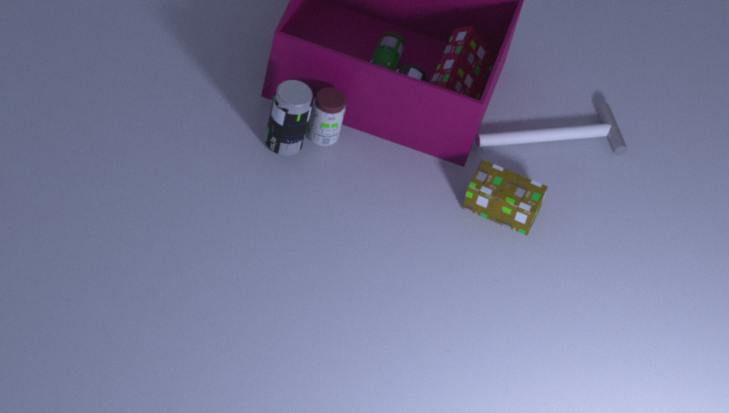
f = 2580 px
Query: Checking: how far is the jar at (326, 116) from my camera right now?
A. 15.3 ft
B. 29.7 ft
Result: A
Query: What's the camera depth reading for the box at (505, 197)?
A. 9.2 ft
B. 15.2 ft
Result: B
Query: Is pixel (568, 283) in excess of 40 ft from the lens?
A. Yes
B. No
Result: B
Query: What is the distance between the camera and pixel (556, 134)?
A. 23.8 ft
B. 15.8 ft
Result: B
